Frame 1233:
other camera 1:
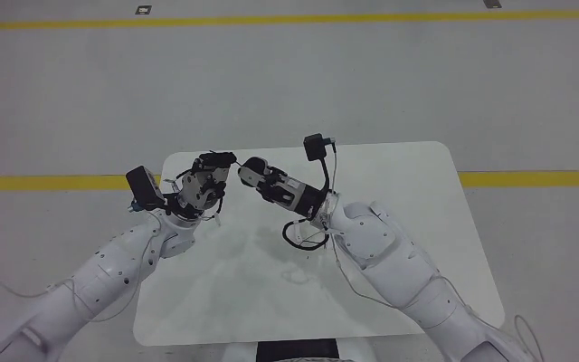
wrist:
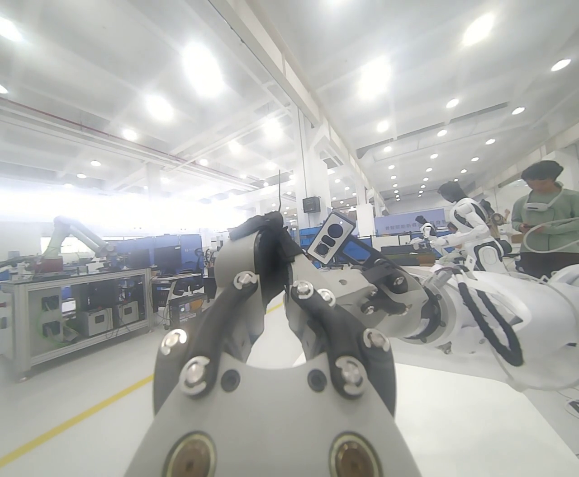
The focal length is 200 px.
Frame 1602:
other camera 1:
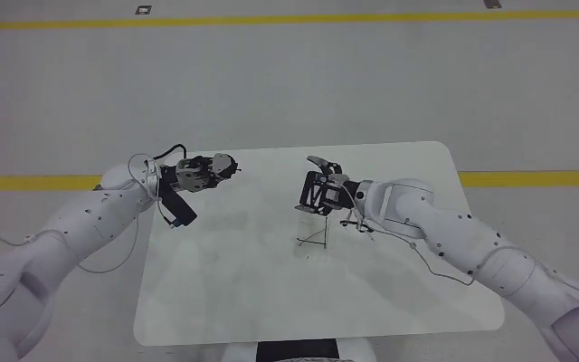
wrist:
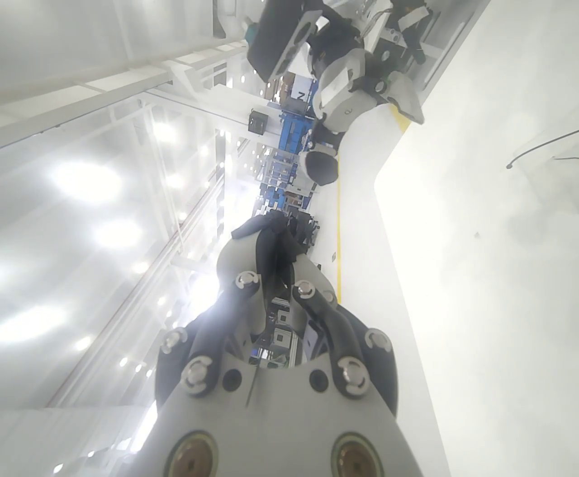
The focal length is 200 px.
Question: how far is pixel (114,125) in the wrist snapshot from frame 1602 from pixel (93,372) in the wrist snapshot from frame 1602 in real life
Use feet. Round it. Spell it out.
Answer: Thirty-seven feet.

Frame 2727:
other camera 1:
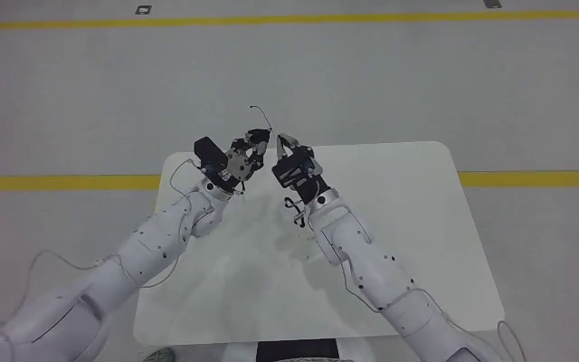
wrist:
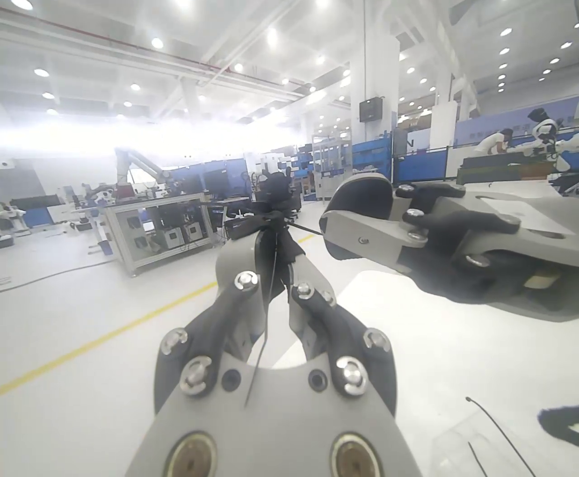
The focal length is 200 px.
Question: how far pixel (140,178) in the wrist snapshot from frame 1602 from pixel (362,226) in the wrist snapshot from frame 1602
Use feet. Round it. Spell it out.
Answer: Thirty-one feet.

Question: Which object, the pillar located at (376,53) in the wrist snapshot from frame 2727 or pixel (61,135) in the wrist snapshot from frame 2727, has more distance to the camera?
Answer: Pixel (61,135) in the wrist snapshot from frame 2727.

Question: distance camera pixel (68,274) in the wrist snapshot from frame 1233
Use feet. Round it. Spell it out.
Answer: Eight feet.

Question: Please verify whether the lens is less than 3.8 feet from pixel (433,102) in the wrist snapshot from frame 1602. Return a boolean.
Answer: True

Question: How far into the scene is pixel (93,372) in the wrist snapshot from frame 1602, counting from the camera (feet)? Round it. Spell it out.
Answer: Thirty-two feet.

